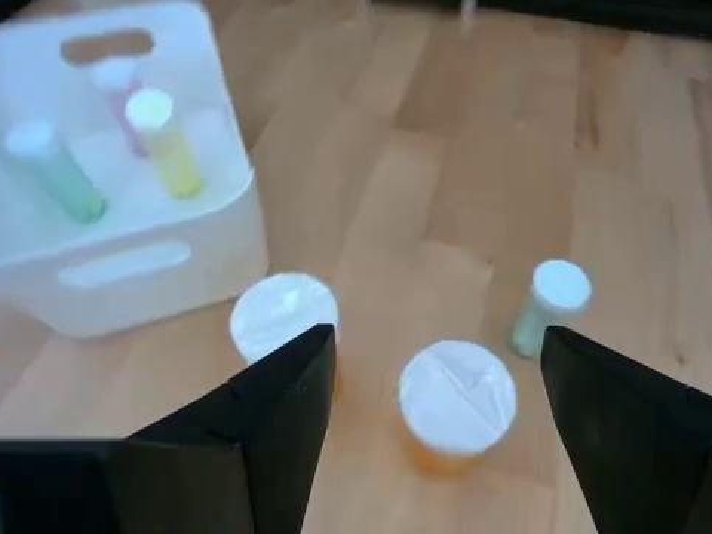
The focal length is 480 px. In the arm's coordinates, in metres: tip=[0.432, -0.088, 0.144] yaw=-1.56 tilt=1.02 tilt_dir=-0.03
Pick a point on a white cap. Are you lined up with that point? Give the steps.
White cap: at (457, 384)
Spot straight below the gripper: (399, 505)
Gap right in the picture ≈ 0.018 m
Gap up in the picture ≈ 0.028 m
Picture right, in the arm's axes = (cos(yaw), sin(yaw)) = (cos(-1.56), sin(-1.56)) = (0.011, -1.000)
Picture up, in the arm's axes = (-sin(yaw), cos(yaw)) = (1.000, 0.011)
Move = gap right × picture right + gap up × picture up = 0.018 × (0.011, -1.000) + 0.028 × (1.000, 0.011) = (0.028, -0.018) m
New position = tip + move = (0.432, -0.088) + (0.028, -0.018) = (0.460, -0.106) m
Distance to move = √(0.028² + (-0.018)²) = 0.033 m
Lined up (within 0.02 m)? 0.033 ≥ 0.02, so no
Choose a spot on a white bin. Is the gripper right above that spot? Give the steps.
White bin: at (101, 276)
Spot straight below the gripper: (399, 505)
Gap right in the picture ≈ -0.143 m
Gap up in the picture ≈ 0.084 m
Picture right, in the arm's axes = (cos(yaw), sin(yaw)) = (cos(-1.56), sin(-1.56)) = (0.011, -1.000)
Picture up, in the arm's axes = (-sin(yaw), cos(yaw)) = (1.000, 0.011)
Move = gap right × picture right + gap up × picture up = -0.143 × (0.011, -1.000) + 0.084 × (1.000, 0.011) = (0.082, 0.144) m
New position = tip + move = (0.432, -0.088) + (0.082, 0.144) = (0.514, 0.056) m
Distance to move = √(0.082² + 0.144²) = 0.166 m
Lined up (within 0.02 m)? 0.166 ≥ 0.02, so no
